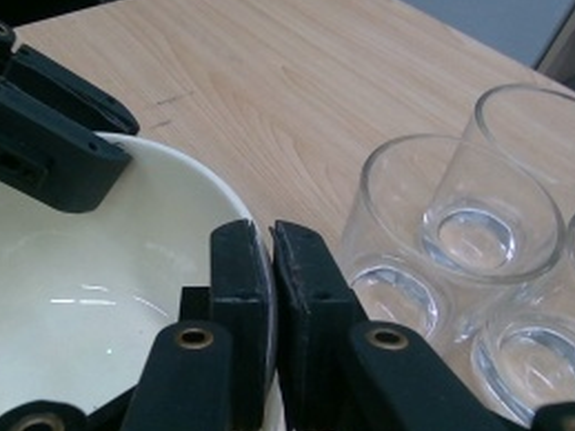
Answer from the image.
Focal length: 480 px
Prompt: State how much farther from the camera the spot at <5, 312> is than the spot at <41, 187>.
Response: around 26 mm

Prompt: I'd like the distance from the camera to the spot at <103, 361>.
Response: around 153 mm

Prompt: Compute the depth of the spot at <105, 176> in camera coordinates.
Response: around 121 mm

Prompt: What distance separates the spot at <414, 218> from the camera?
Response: around 240 mm

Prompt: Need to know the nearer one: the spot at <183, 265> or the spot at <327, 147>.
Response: the spot at <183, 265>

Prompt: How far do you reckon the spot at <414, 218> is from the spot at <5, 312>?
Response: around 181 mm

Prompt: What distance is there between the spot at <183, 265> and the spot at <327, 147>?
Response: around 205 mm

